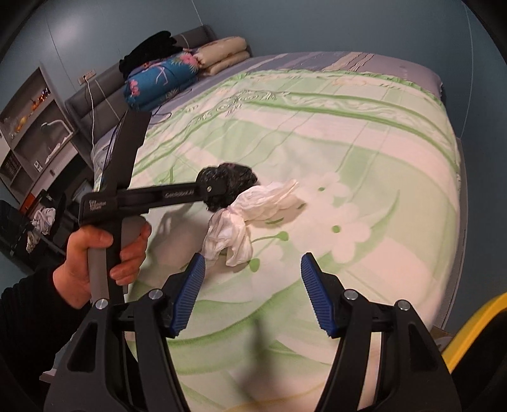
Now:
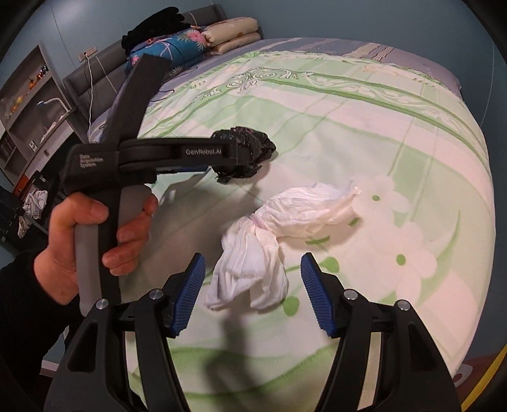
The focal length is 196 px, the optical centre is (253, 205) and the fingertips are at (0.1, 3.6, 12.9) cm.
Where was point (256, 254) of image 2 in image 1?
[228, 227]
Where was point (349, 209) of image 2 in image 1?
[291, 195]
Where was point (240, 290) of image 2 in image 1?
[217, 251]
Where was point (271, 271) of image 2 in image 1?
[239, 240]
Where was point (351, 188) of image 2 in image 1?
[291, 181]
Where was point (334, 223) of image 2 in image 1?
[285, 208]
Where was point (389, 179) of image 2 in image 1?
[336, 174]
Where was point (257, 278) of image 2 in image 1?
[227, 240]
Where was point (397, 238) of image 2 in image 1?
[335, 215]
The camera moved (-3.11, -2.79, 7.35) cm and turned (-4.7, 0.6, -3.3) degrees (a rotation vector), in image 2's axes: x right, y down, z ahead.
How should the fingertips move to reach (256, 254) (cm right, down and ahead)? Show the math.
Match in image 1: (228, 227)
Lens distortion: small
Without the rotation = (228, 227) rotated by (4.7, -0.6, 3.3) degrees = (225, 209)
Disparity in y = 209 - 254 = -45 px
Pixels from centre = 209 - 205 = 4 px
Depth = (focal length * move down - pixels from centre * move ahead) / disparity = (196 * (-2.79) - 4 * 7.35) / (-45) = (-546.84 - 29.4) / (-45) = -576.24 / (-45) = 12.8 cm
Right of the camera = (x - centre x) * depth / focal length = (256 - 253) * 12.8 / 196 = 0.2 cm
Down from the camera = (y - centre y) * depth / focal length = (254 - 205) * 12.8 / 196 = 3.2 cm
Offset = (right, down, depth) - fingertips = (0.2, 3.2, 12.8) - (0.1, 3.6, 12.9) = (0.1, -0.4, -0.1) cm
If I closed now, would that point be between the fingertips? yes
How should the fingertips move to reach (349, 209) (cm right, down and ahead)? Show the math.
Match in image 1: (291, 195)
Lens distortion: too large to triangulate
Depth by eye: about 14.0 cm
Right of the camera: about 7.5 cm
Down from the camera: about 0.2 cm
Offset = (right, down, depth) - fingertips = (7.5, 0.2, 14.0) - (0.1, 3.6, 12.9) = (7.4, -3.4, 1.1) cm
If I closed now, would that point be between the fingertips? no
